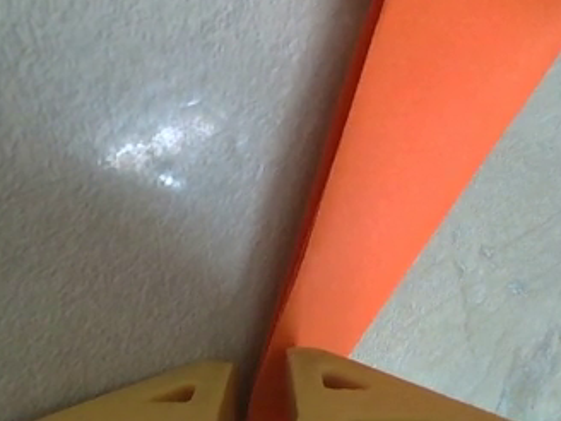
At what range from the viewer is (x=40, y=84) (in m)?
0.062

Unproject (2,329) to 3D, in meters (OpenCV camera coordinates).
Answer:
(-0.029, 0.012, 0.069)

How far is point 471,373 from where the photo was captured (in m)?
0.150

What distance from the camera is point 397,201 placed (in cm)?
10.5

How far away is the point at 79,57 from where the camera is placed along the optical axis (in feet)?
0.208

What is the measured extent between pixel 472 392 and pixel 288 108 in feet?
0.312

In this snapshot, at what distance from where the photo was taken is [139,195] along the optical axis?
0.244ft

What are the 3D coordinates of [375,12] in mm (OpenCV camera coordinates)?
(13, -26, 88)

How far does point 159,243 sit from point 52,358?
0.017 m

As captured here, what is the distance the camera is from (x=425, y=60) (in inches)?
3.81

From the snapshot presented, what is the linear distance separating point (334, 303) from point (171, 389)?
0.031m

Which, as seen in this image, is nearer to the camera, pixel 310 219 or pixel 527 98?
pixel 310 219

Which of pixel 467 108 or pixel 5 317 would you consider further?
pixel 467 108

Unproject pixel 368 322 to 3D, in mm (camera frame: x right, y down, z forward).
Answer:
(14, 18, 112)

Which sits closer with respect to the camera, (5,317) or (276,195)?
(5,317)

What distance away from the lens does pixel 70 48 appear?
2.46 inches

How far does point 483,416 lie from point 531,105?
0.072 meters

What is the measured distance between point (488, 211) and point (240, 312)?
0.060 meters

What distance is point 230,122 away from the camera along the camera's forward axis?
0.079m

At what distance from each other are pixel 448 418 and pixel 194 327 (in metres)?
0.033

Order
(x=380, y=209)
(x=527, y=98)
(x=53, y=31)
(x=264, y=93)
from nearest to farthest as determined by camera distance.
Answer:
(x=53, y=31), (x=264, y=93), (x=380, y=209), (x=527, y=98)

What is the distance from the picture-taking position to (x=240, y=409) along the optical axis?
3.93 inches

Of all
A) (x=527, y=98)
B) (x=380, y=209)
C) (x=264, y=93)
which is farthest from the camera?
(x=527, y=98)
